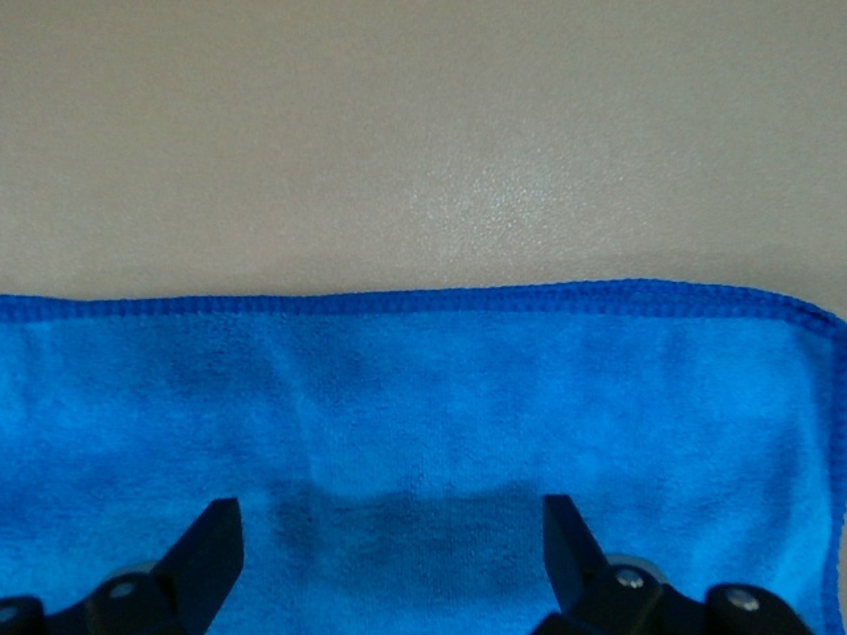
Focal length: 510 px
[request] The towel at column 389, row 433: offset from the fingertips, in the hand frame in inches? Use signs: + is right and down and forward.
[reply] (0.0, -1.0, -0.1)
